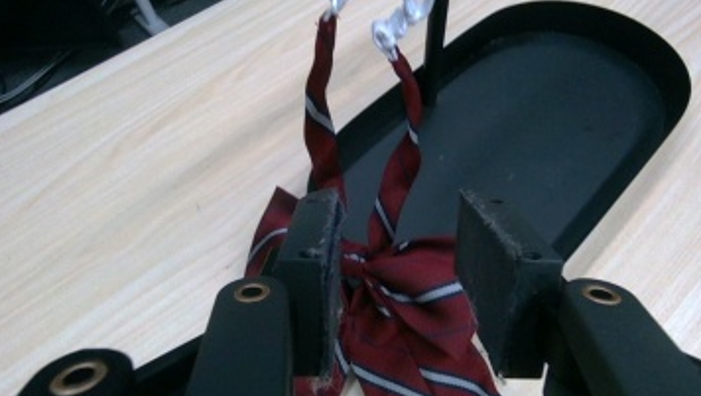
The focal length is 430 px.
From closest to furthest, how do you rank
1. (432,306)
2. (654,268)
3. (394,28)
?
(394,28) → (432,306) → (654,268)

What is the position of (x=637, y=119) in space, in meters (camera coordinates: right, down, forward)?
(0.208, -0.057, 0.302)

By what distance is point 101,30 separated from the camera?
1302 mm

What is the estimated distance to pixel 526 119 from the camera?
31.0cm

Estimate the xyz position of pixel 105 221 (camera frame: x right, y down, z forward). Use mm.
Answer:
(-167, 16, 294)

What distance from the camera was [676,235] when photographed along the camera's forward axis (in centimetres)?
25.3

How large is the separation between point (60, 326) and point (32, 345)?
0.017 meters

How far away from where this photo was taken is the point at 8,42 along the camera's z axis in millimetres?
1303

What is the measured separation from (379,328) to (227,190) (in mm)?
153

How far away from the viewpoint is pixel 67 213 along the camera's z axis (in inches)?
11.84

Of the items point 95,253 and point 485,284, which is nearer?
point 485,284

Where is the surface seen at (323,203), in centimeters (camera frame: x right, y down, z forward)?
(-0.6, 0.1, 9.7)

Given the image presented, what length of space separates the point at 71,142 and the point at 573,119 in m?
0.383

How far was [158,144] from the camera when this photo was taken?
1.083 feet

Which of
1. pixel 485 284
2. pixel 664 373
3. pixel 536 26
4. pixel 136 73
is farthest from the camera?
pixel 136 73

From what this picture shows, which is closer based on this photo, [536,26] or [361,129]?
[361,129]

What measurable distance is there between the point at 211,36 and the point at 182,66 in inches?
1.73

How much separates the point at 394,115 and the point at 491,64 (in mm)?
100

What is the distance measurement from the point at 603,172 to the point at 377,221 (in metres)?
0.175

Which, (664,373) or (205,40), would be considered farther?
(205,40)

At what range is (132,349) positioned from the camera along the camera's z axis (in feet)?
0.798

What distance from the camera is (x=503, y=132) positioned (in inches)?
12.00

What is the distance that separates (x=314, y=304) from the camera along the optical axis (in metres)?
0.076
